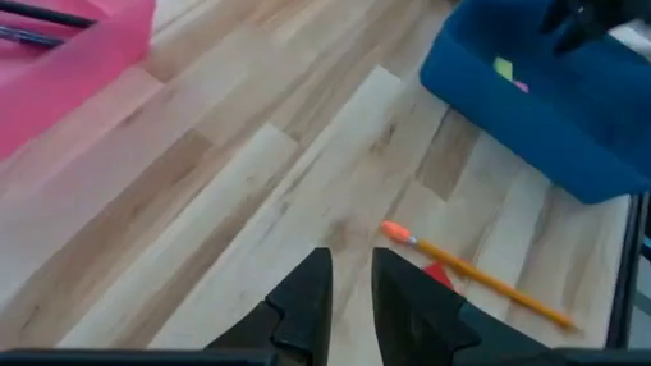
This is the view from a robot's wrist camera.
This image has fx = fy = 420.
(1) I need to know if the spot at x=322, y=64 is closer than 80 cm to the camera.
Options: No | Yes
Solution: Yes
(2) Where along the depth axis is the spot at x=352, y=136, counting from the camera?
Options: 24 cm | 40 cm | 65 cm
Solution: 40 cm
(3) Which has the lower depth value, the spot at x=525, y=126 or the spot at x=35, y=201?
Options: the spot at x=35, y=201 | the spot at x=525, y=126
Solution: the spot at x=35, y=201
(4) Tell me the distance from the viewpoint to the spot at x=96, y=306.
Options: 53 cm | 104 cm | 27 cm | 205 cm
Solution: 27 cm
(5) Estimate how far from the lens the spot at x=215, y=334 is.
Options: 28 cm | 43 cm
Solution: 28 cm
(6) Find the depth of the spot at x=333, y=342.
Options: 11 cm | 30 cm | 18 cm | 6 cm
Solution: 30 cm
